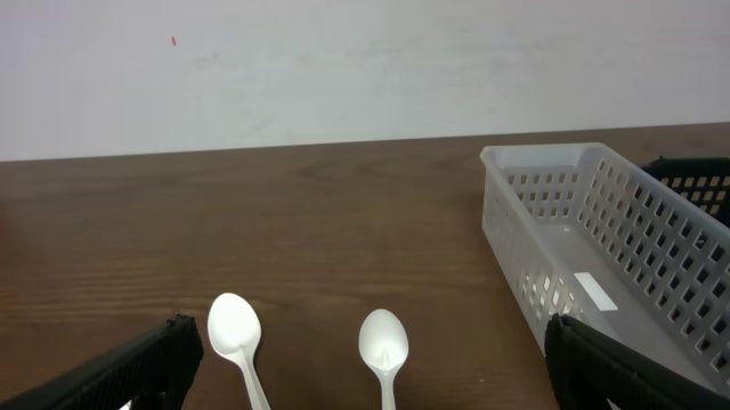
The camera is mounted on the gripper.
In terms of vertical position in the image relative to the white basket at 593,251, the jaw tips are further down.
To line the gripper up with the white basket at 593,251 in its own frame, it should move 226 mm to the right and 130 mm down.
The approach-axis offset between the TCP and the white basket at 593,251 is 240 mm.
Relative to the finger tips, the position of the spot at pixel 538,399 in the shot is lower.
